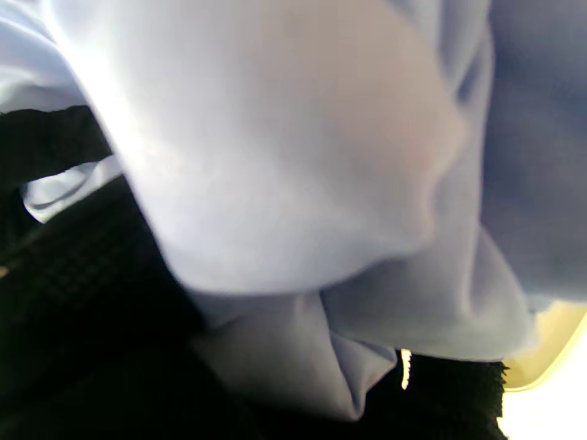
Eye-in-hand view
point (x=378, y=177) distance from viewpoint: 6 centimetres
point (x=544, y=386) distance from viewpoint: 29 centimetres
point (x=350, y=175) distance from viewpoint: 6 centimetres
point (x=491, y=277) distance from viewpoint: 8 centimetres
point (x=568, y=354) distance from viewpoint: 28 centimetres
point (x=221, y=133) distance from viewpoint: 6 centimetres
